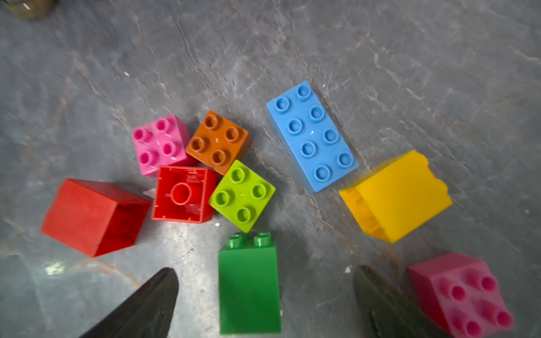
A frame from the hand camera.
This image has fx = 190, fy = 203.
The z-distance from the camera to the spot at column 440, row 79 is 141 mm.
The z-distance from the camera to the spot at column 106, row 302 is 132 mm.
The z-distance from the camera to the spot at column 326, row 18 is 155 mm.
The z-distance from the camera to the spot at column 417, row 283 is 117 mm.
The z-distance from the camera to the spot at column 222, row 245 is 132 mm.
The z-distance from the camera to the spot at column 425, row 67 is 143 mm.
